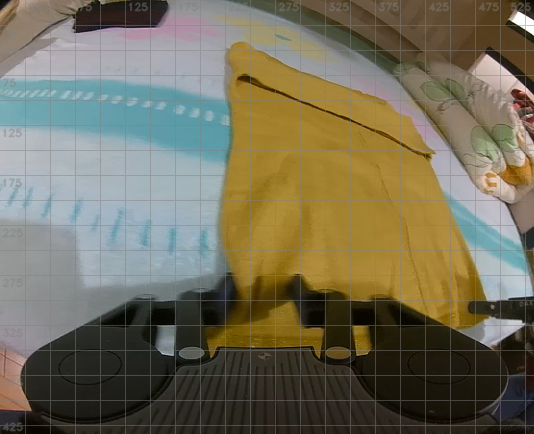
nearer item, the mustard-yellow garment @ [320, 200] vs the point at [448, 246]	mustard-yellow garment @ [320, 200]
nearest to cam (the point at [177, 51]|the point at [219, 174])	point at [219, 174]
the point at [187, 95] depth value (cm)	22.9
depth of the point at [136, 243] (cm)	13.4
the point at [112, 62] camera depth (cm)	22.1
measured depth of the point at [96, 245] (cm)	12.3
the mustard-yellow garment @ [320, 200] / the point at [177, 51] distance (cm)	29.6
